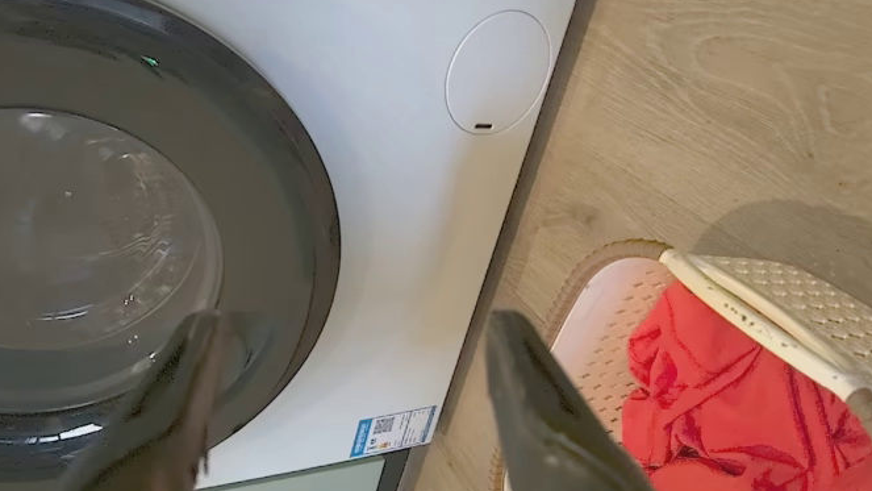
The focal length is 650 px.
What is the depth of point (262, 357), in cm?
62.1
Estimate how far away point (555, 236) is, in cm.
66.3
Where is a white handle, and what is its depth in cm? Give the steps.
Location: (780, 332)
Edges: (667, 251), (858, 385)
Apparent size = √((858 − 667)² + (385 − 251)²) = 233 px
Real size ≈ 10.8 cm
Distance = focal length × real size / apparent size = 650 × 10.8 / 233 = 30.1 cm
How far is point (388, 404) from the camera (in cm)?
77.5
